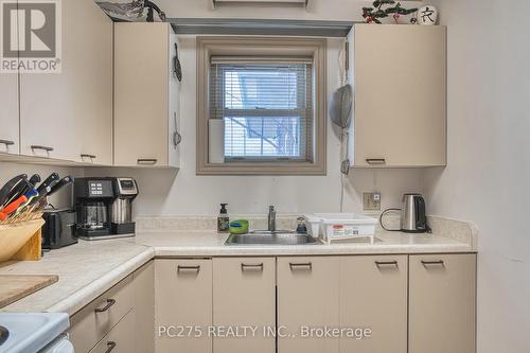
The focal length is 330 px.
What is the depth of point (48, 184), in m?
1.371
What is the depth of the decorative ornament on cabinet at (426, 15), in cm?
212.7
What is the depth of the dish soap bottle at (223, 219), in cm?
225.0
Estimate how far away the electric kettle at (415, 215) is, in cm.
221.1
